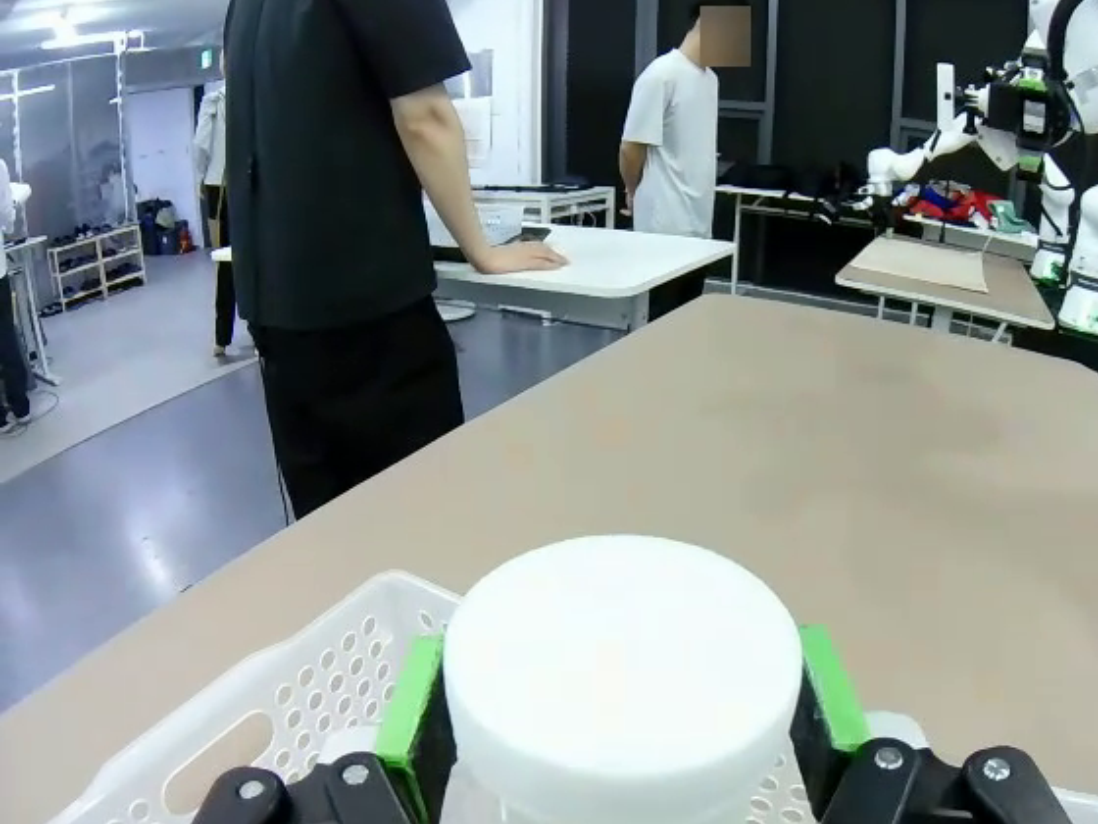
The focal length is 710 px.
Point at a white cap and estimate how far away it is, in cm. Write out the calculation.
Pixel: (624, 668)
Opposite edges: (446, 682), (798, 682)
Apparent size = 798 - 446 = 352 px
Real size ≈ 5.5 cm
Depth = focal length · real size / apparent size = 710 · 5.5 / 352 = 11.1 cm
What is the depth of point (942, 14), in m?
3.554
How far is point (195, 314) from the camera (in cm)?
440.8
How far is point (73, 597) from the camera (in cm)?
166.2
